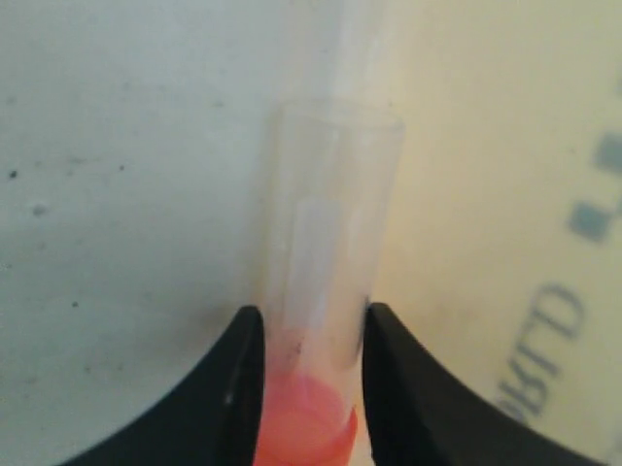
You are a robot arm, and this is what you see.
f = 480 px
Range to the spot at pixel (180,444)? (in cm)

6.5cm

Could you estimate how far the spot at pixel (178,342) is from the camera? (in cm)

12.1cm

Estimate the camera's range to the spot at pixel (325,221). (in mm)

112mm

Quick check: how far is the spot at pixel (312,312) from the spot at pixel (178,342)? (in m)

0.035m

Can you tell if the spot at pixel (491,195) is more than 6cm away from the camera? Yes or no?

yes

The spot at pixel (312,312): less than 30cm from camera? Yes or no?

yes

